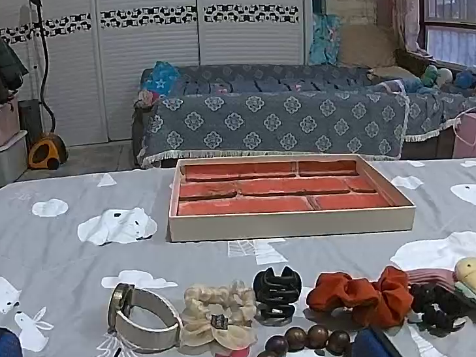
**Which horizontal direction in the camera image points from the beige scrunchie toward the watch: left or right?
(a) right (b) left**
(b) left

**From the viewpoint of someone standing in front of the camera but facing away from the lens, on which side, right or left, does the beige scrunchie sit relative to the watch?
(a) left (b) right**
(b) right

